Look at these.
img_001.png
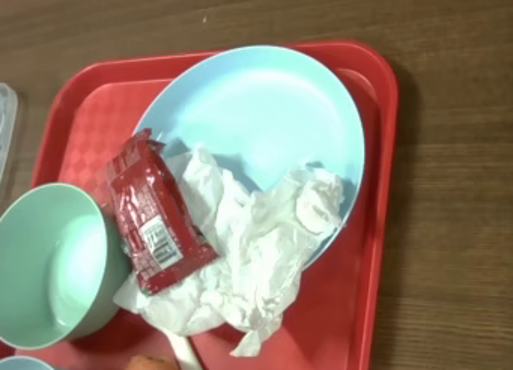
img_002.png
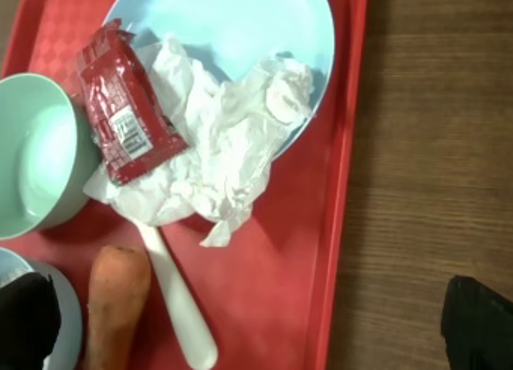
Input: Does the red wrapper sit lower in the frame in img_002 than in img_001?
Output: No
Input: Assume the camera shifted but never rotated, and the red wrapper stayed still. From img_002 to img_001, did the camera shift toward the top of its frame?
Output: Yes
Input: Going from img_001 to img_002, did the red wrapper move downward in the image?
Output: No
